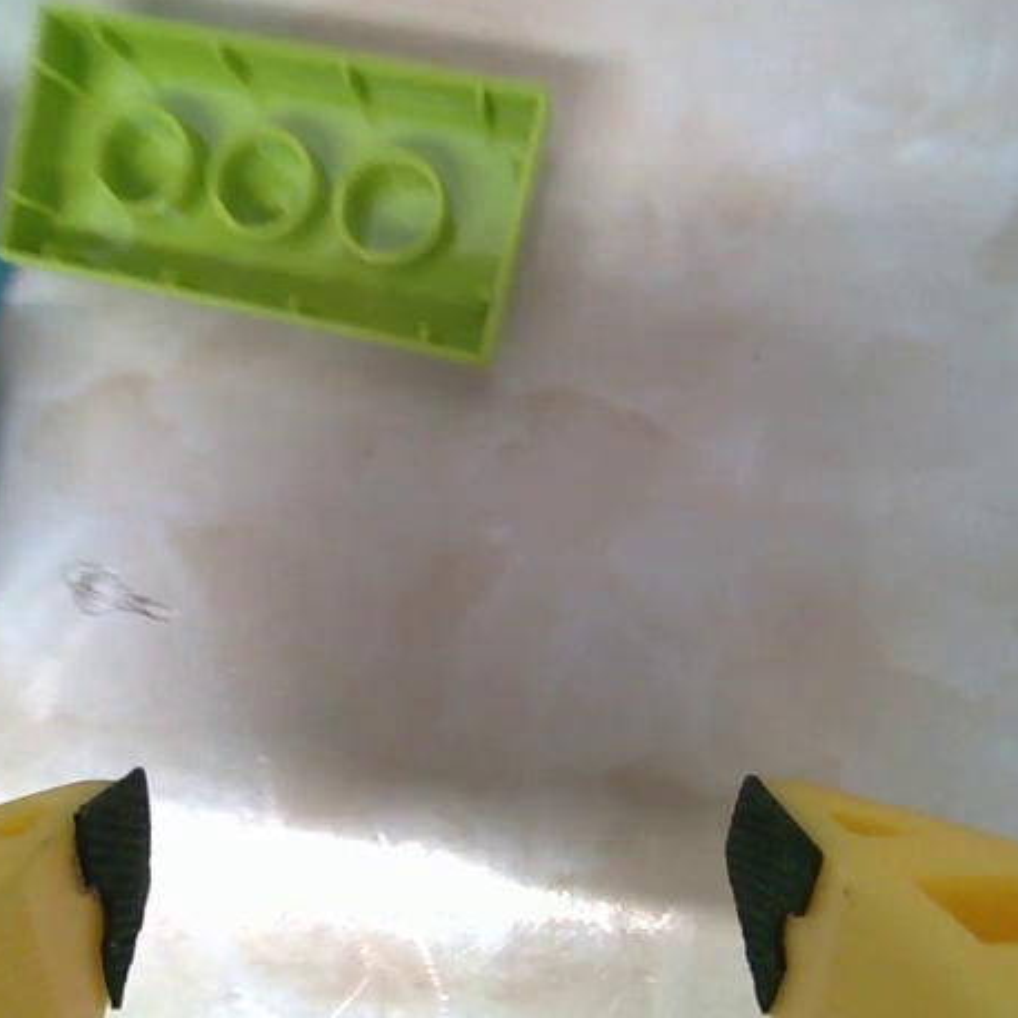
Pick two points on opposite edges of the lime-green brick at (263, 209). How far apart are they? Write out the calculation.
Actual size ≈ 3.1 cm
Edge pixels: (242, 307), (301, 44)
Apparent size = √((301 − 242)² + (307 − 44)²) = 270 px
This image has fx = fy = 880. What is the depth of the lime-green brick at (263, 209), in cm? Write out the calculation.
Distance from the camera = focal length × actual size / apparent size = 880 × 3.1 / 270 = 10.1 cm
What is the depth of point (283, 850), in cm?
12.2
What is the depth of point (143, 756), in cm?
12.4
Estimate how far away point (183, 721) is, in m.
0.123
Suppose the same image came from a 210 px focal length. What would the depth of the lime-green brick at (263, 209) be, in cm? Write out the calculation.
Distance from the camera = focal length × actual size / apparent size = 210 × 3.1 / 270 = 2.4 cm
